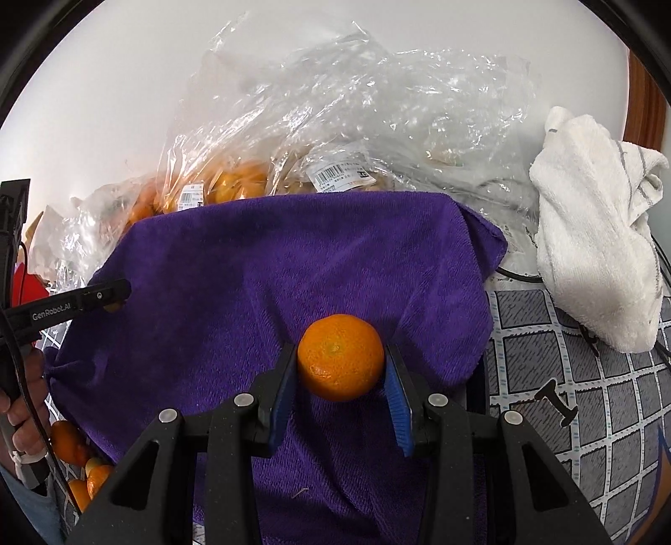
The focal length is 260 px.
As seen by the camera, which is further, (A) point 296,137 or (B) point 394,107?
(A) point 296,137

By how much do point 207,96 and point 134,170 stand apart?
24.9 cm

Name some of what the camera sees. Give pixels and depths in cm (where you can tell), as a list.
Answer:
- white cloth [596, 235]
- grey checked cover [587, 377]
- orange tangerine [341, 356]: 10.4 cm

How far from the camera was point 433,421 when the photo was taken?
0.230 ft

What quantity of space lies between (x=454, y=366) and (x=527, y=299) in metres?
0.08

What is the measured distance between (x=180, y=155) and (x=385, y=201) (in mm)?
278

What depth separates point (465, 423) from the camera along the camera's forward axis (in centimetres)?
6.4

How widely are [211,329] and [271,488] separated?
10.9 centimetres

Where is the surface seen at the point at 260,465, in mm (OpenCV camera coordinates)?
(-40, 90, 102)

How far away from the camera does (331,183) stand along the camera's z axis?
202 millimetres

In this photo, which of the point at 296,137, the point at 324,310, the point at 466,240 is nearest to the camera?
the point at 466,240

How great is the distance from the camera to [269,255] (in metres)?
0.19

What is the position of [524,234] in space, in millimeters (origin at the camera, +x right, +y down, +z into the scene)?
(155, -43, 174)

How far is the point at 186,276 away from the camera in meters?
0.20

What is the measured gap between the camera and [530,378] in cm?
10.7

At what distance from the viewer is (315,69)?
204 millimetres

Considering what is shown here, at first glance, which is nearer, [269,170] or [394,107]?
[394,107]

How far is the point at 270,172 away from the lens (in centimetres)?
24.4
